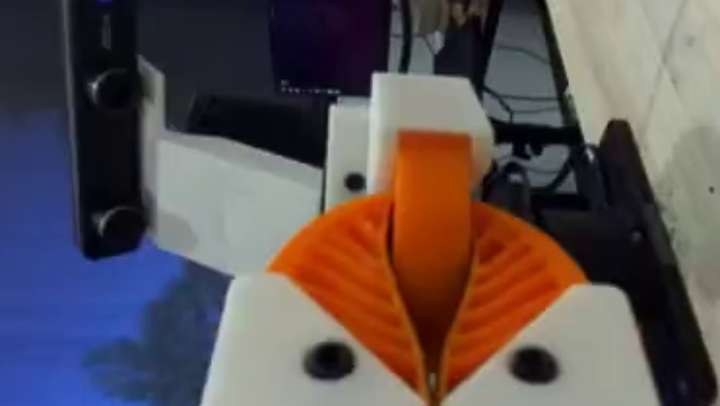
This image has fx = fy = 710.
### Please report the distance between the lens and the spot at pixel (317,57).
2.00 metres

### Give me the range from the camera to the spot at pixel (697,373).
0.35 metres

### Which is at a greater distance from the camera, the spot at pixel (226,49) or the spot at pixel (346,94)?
The spot at pixel (226,49)

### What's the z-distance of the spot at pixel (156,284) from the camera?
2.33 metres

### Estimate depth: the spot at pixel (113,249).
0.33 metres

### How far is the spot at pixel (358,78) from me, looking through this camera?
2.06 metres

